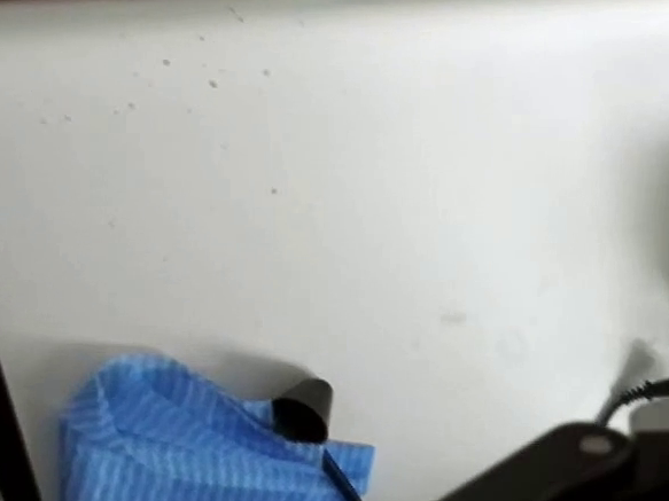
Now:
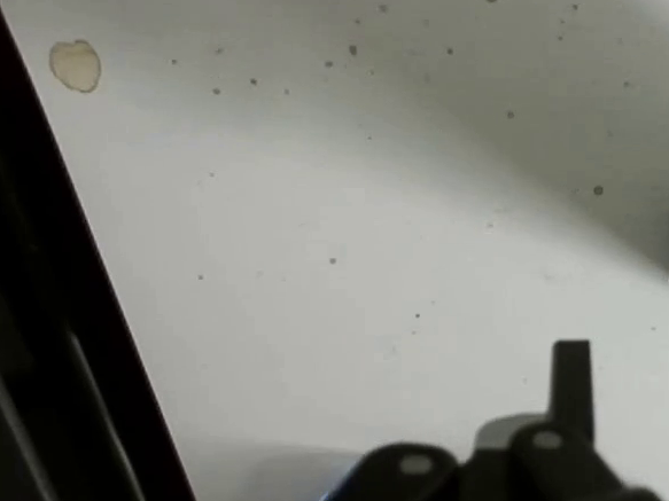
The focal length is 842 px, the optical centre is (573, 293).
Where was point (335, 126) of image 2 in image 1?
[119, 145]
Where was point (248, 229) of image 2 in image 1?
[59, 202]
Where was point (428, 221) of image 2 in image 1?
[174, 201]
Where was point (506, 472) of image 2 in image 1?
on the gripper
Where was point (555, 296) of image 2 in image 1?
[250, 246]
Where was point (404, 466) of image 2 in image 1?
on the gripper
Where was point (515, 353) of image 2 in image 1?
[225, 280]
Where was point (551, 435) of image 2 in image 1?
on the gripper
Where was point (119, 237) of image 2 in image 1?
out of view
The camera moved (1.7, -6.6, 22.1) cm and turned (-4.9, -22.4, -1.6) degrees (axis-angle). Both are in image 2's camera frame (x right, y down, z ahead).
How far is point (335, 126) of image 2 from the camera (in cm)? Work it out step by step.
Match in image 1: (119, 145)
Lens distortion: small
With the camera's turn undone = (119, 145) rotated by (4.9, 22.4, 1.6) degrees = (486, 83)
Shift in x = 486 - 335 = 151 px
Pixels from centre = 486 - 573 = -87 px
Depth = (focal length × move right - pixels from centre × move ahead) / shift = (842 × 1.7 - (-87) × 22.1) / 151 = (1431.4 - (-1922.7)) / 151 = 3354.1 / 151 = 22.2 cm
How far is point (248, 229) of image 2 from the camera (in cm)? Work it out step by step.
Match in image 1: (59, 202)
Lens distortion: small
With the camera's turn undone = (59, 202) rotated by (4.9, 22.4, 1.6) degrees = (439, 137)
Shift in x = 439 - 248 = 191 px
Pixels from centre = 439 - 573 = -134 px
Depth = (focal length × move right - pixels from centre × move ahead) / shift = (842 × 1.7 - (-134) × 22.1) / 191 = (1431.4 - (-2961.4)) / 191 = 4392.8 / 191 = 23.0 cm
